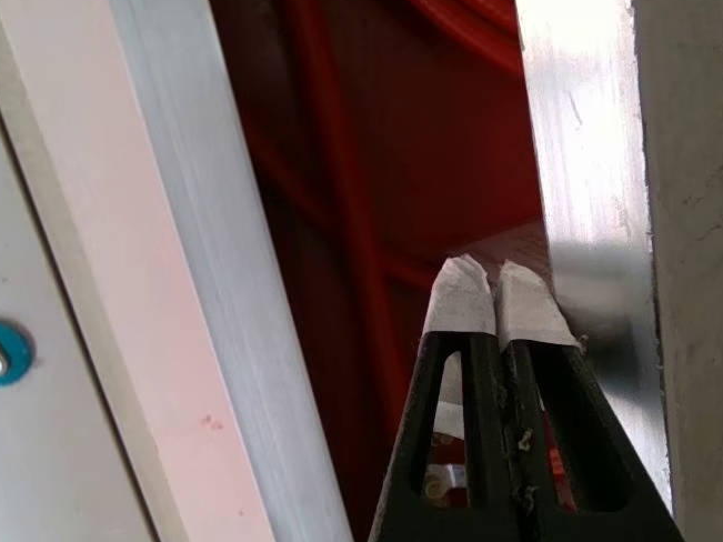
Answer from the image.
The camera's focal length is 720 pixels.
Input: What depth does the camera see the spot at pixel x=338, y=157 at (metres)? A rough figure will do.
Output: 0.42
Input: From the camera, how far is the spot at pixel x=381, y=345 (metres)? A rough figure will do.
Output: 0.44
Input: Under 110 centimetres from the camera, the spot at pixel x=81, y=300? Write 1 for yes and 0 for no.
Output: 1
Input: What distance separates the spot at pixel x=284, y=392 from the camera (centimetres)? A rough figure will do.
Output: 33
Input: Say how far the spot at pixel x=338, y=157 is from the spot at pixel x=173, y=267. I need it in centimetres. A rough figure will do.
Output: 15
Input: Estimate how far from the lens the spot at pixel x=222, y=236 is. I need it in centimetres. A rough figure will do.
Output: 31
